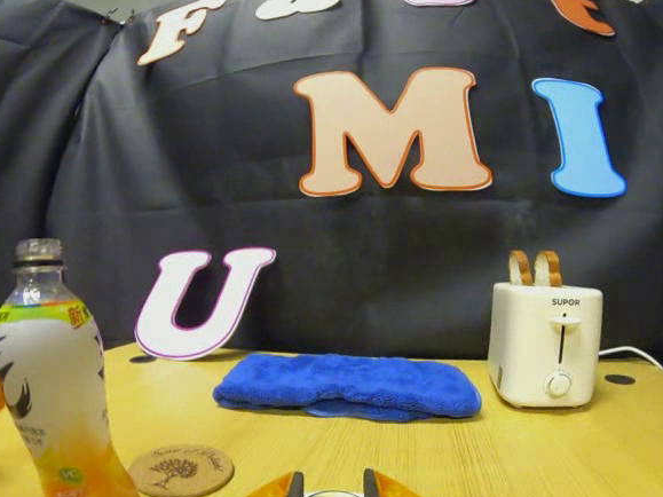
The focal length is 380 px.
Prompt: How far does the camera sit from the coaster seen at (x=180, y=471)?
Response: 24.3 centimeters

Prompt: How far is the white toaster seen at (x=546, y=342) from me, looking through this camera?
Response: 37.0 centimeters

Prompt: So how far away from us is the spot at (x=243, y=424) in this picture?
Response: 36.7 centimeters

Prompt: Of the spot at (x=162, y=129) and the blue towel seen at (x=347, y=386), which is a longer way from the camera?
Response: The spot at (x=162, y=129)

Prompt: checking depth order, the spot at (x=428, y=424) or the spot at (x=147, y=467) nearer the camera?
Response: The spot at (x=147, y=467)

Prompt: What is the distance between the spot at (x=289, y=151) and the blue towel seen at (x=347, y=386), measured point to point?
Response: 57.4 centimeters

